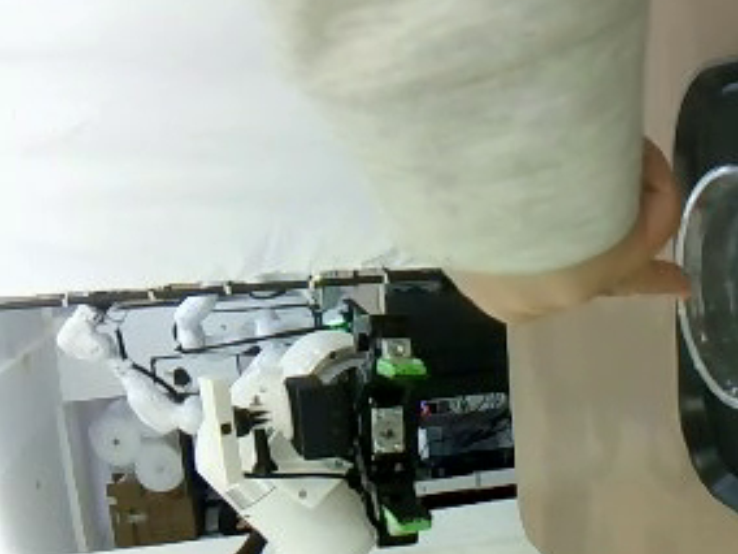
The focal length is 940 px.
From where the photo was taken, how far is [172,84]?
246.6cm

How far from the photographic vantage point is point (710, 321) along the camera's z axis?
14.31 inches

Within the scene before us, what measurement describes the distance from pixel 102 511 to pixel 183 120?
4167 mm

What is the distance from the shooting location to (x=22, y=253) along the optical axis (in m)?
2.540

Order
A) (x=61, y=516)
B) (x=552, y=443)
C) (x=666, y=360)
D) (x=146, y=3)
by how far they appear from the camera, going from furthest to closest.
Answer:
(x=61, y=516) > (x=146, y=3) > (x=552, y=443) > (x=666, y=360)

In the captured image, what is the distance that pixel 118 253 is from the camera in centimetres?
254.7

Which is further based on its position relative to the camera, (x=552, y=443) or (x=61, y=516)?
(x=61, y=516)

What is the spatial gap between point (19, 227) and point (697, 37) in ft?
7.602

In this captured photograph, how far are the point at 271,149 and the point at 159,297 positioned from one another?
0.515 metres

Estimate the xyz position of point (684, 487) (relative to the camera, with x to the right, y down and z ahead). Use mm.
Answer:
(216, 144, 600)

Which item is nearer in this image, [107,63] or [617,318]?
[617,318]

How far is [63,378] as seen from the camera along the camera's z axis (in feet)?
19.311

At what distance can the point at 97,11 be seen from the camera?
2421mm

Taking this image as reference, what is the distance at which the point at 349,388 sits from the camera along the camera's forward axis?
2.039 ft

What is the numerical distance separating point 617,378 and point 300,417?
25.6 cm

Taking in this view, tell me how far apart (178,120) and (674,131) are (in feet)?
6.760

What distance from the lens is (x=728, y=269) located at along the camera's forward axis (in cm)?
36.2

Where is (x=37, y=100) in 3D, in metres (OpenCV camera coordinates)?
(-0.928, -0.501, 2.462)

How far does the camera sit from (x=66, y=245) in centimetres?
253.8

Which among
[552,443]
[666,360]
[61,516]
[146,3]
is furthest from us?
[61,516]

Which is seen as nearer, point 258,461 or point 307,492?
point 258,461

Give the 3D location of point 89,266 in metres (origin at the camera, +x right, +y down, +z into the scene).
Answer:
(-0.790, -0.041, 2.550)

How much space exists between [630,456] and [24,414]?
4.989 metres
